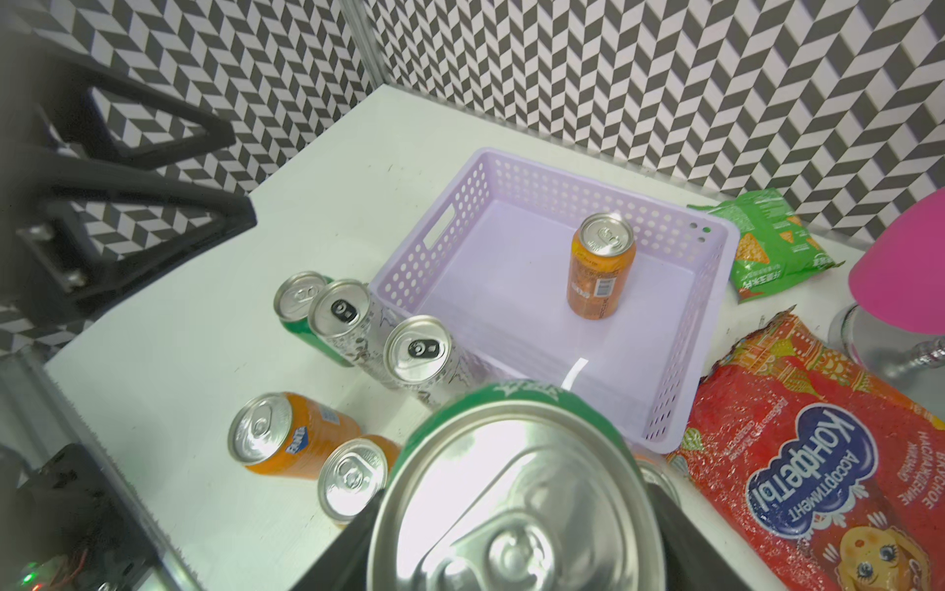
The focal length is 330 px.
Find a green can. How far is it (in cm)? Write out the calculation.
Pixel: (517, 501)
Opposite edges: (388, 485), (645, 485)
Span in the image = 645 - 388 = 257 px
Physical span ≈ 5.4 cm
Depth = focal length · physical span / span in the image = 330 · 5.4 / 257 = 6.9 cm
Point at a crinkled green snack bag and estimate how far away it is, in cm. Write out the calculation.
Pixel: (779, 257)
Opposite edges: (743, 194), (793, 285)
Span in the image = √((793 - 743)² + (285 - 194)²) = 104 px
Physical span ≈ 12.7 cm
Depth = focal length · physical span / span in the image = 330 · 12.7 / 104 = 40.3 cm
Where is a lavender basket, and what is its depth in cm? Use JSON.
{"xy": [477, 269], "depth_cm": 46.4}
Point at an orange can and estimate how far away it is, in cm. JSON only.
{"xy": [287, 432], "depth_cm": 26.7}
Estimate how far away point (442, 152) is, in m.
0.59
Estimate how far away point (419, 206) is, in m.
0.53
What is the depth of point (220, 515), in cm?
35.2
